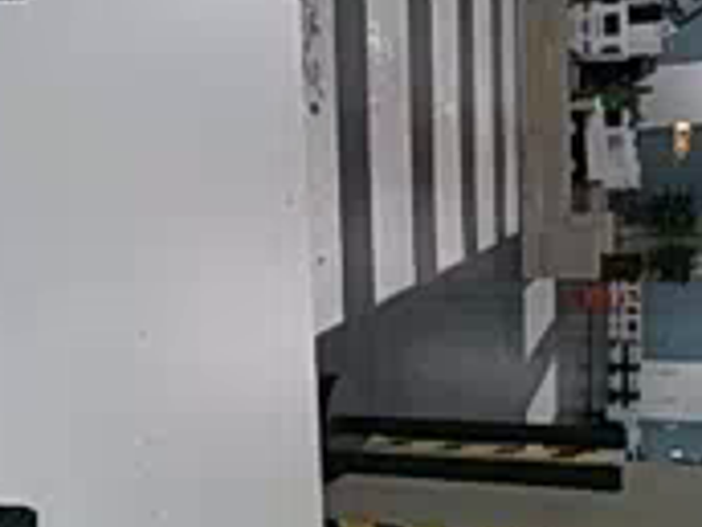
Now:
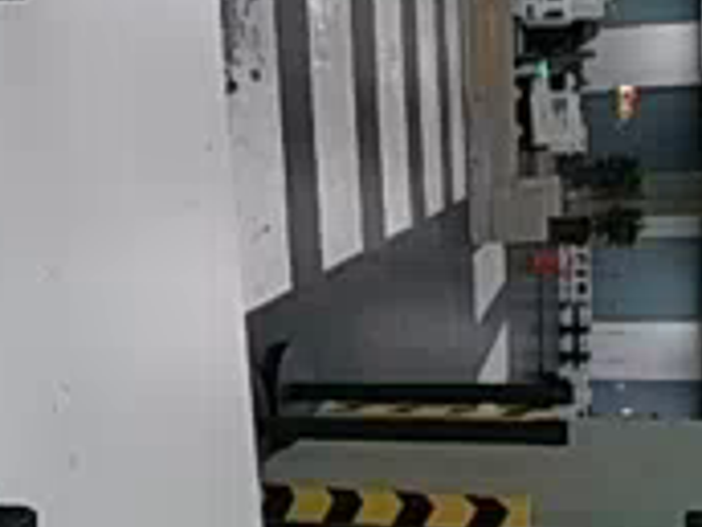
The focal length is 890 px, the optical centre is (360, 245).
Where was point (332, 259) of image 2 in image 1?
[384, 292]
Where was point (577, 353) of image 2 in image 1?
[626, 392]
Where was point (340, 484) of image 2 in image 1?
[388, 521]
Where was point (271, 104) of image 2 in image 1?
[329, 138]
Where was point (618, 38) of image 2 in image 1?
[675, 75]
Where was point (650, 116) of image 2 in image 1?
out of view
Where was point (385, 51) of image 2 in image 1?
[442, 85]
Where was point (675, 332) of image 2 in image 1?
out of view
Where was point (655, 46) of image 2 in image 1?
out of view
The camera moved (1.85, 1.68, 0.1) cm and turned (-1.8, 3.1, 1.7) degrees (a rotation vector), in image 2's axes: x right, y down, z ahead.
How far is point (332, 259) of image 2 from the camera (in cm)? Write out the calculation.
In image 1: (384, 292)
Lens distortion: small
With the camera's turn undone = (384, 292) rotated by (1.8, -3.1, -1.7) degrees = (337, 264)
Shift in x = 337 - 332 = 5 px, too small to triangulate
Depth ≈ 332.9 cm
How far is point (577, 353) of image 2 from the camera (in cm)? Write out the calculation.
In image 1: (626, 392)
Lens distortion: small
With the camera's turn undone = (626, 392) rotated by (1.8, -3.1, -1.7) degrees = (577, 354)
Shift in y = 354 - 353 = 1 px, too small to triangulate
Depth ≈ 1369.7 cm
